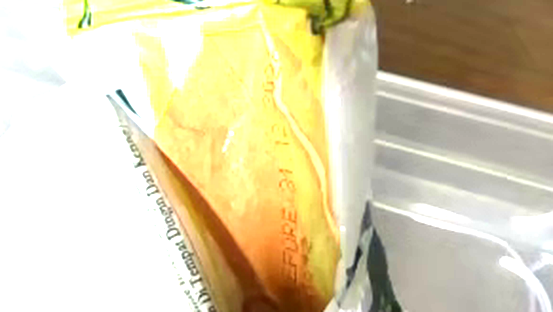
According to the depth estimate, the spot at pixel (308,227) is eight centimetres from the camera.
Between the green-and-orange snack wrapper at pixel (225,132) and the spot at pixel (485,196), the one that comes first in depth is the green-and-orange snack wrapper at pixel (225,132).
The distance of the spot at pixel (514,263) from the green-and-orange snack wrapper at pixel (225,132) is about seventeen centimetres.
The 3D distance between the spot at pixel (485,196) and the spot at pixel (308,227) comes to sixteen centimetres.
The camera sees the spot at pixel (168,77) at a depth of nine centimetres.
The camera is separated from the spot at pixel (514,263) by twenty-two centimetres.
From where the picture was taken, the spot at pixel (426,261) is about twenty-two centimetres away.
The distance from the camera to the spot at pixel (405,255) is twenty-two centimetres.
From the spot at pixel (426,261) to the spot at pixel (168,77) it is sixteen centimetres.
